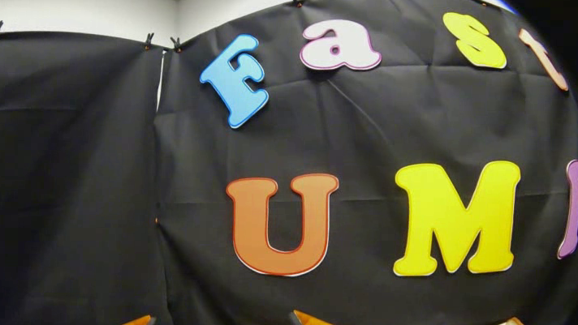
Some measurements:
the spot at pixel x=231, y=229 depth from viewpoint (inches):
27.7
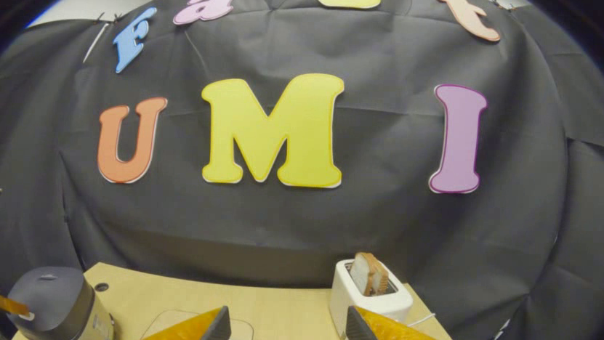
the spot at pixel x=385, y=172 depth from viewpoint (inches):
21.1
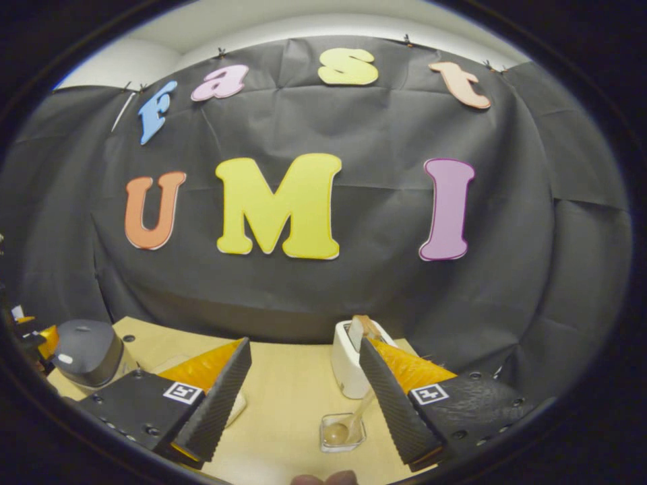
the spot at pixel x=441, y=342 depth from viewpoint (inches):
23.6
